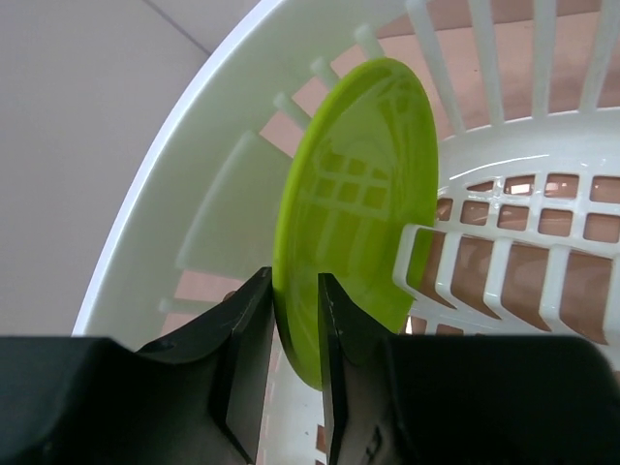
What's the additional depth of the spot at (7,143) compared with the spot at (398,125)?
9.4 centimetres
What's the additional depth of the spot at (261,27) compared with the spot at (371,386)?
9.7 centimetres
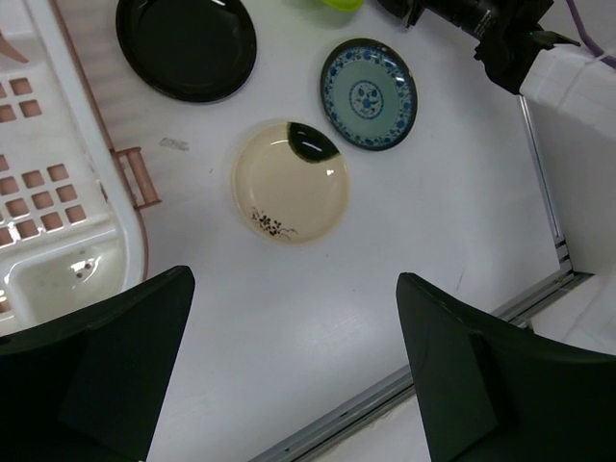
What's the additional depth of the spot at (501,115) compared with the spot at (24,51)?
27.6 centimetres
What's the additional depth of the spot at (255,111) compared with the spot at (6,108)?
10.3 centimetres
